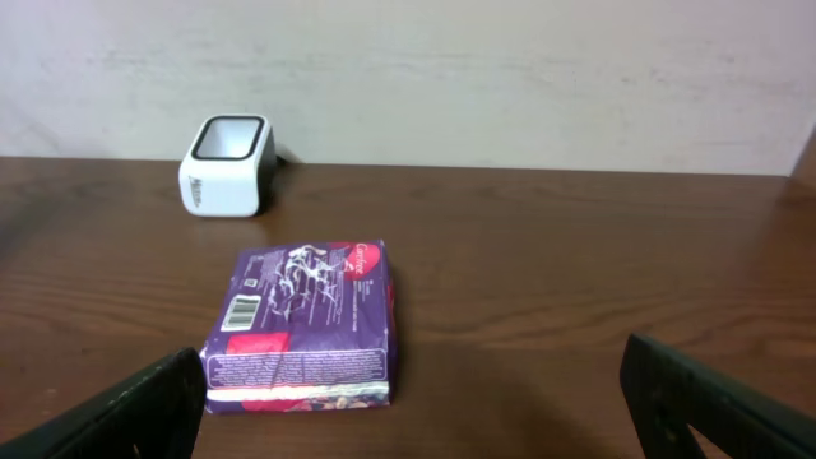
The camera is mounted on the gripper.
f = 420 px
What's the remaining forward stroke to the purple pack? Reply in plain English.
That'd be 11.9cm.
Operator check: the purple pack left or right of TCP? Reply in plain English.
From what I can see, left.
